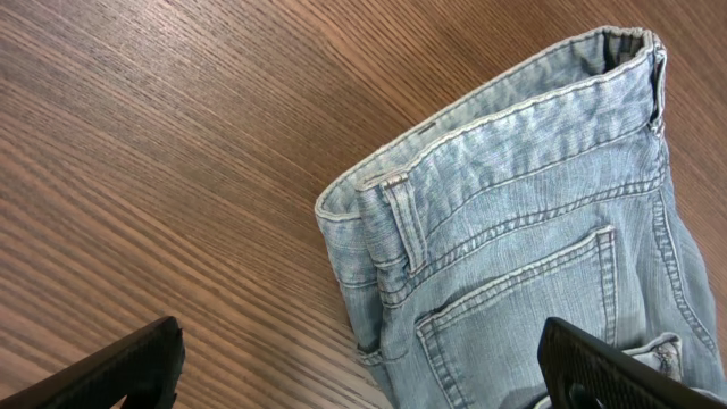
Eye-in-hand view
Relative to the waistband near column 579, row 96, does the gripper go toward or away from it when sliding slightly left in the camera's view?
away from
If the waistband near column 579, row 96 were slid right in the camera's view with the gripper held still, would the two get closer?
no
